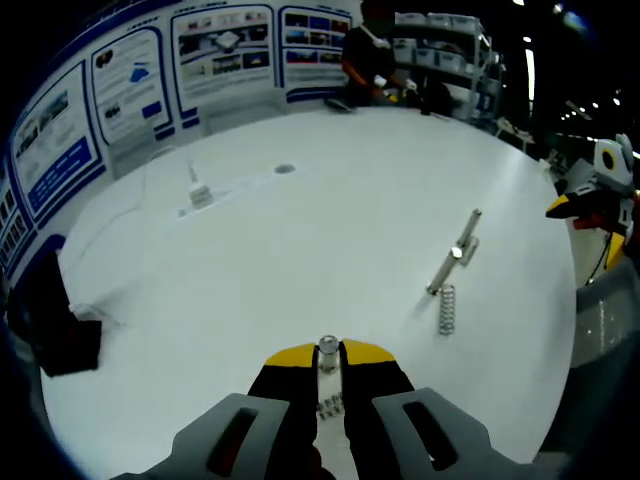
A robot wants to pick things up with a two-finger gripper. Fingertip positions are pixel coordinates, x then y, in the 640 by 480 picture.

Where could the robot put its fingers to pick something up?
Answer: [[459, 222], [479, 236]]

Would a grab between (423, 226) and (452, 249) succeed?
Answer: No

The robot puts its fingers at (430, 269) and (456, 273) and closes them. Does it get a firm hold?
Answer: Yes

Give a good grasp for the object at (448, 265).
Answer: [[420, 281], [468, 277]]

